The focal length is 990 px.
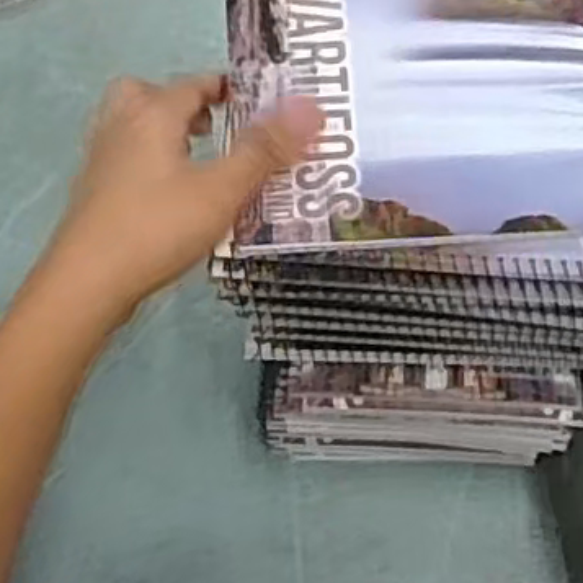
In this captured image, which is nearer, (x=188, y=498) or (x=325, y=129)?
(x=325, y=129)

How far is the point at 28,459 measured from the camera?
0.375 meters

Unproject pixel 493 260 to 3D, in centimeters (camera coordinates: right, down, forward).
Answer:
(8.2, -1.3, 39.4)

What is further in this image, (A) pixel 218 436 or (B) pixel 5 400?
(A) pixel 218 436

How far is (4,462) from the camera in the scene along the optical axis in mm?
367

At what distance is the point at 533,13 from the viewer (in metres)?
0.432

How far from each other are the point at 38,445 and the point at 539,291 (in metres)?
0.207

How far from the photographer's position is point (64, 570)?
57.9cm

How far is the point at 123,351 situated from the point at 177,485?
0.097m

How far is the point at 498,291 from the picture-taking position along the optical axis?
40.7 centimetres

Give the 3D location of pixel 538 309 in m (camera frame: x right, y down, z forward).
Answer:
(0.105, 0.007, 0.412)

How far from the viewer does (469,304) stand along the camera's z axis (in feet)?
1.362

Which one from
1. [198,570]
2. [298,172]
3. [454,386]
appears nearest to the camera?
[298,172]

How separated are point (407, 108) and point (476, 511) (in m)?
0.276

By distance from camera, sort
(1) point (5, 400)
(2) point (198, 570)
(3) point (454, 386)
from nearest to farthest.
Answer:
1. (1) point (5, 400)
2. (3) point (454, 386)
3. (2) point (198, 570)

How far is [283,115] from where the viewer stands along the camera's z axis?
1.367 ft

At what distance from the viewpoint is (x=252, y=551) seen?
1.892ft

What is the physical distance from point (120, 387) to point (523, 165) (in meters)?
0.324

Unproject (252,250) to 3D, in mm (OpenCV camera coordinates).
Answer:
(-15, -16, 396)

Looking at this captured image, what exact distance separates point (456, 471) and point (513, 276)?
0.758ft

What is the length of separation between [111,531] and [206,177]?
28.6 cm

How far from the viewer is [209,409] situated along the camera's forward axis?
0.618 m

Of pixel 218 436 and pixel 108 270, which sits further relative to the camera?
pixel 218 436
